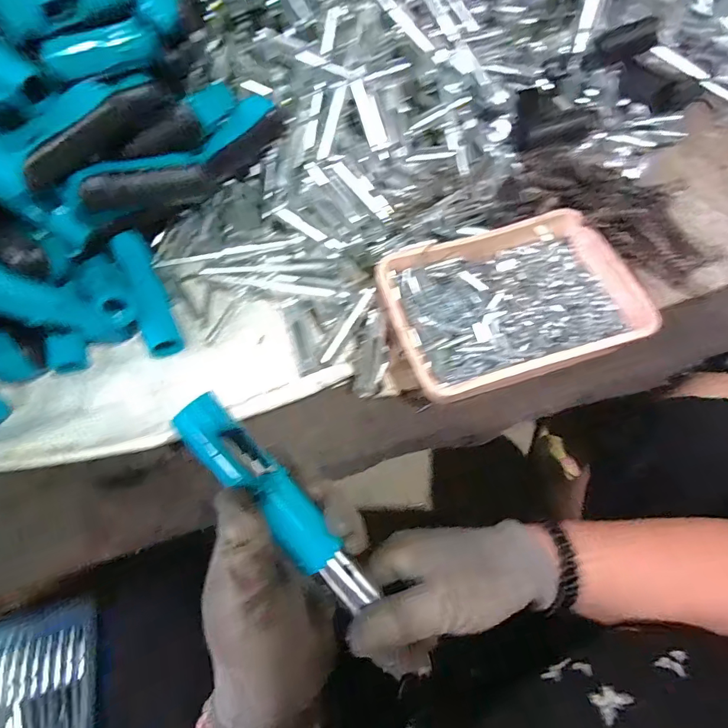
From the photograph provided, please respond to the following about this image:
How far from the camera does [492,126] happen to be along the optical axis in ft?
1.493

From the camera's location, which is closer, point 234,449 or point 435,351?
point 234,449

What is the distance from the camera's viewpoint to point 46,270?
337 mm

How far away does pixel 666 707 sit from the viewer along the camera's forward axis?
0.252 metres

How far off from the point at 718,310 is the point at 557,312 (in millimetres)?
156

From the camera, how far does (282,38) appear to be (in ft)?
1.377

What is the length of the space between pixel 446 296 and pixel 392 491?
596 millimetres

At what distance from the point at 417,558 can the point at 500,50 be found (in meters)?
0.562

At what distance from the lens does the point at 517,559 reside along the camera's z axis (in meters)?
0.265

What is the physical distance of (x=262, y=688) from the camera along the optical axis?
0.217 meters

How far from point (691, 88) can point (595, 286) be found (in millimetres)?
349

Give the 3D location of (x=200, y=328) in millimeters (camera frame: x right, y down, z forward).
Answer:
(-147, -32, 388)

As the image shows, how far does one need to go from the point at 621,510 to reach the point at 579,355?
0.263 meters

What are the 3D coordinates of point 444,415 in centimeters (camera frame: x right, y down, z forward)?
(6.5, 4.2, 35.1)

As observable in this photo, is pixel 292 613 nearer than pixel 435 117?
Yes

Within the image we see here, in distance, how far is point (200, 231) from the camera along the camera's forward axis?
0.411 m

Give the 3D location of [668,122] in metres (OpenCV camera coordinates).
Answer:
(0.355, -0.281, 0.501)

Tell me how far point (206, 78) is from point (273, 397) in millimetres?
358

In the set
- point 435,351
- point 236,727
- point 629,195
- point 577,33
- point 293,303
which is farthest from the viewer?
point 577,33

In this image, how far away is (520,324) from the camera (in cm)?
37.1

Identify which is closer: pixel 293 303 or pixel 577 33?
pixel 293 303

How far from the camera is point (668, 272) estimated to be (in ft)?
1.344

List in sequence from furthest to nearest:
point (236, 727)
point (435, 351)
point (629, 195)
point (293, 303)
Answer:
point (629, 195), point (293, 303), point (435, 351), point (236, 727)
